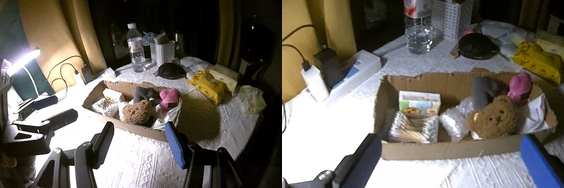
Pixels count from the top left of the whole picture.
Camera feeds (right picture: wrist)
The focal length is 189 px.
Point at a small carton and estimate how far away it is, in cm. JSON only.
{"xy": [419, 104], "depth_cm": 29.2}
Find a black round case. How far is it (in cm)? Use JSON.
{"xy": [477, 45], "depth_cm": 45.0}
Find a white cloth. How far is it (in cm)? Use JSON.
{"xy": [535, 114], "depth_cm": 27.7}
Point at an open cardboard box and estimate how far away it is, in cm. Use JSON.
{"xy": [451, 151], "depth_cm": 24.3}
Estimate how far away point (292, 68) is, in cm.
26.7
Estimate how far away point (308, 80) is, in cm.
26.5
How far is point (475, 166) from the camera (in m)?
0.266
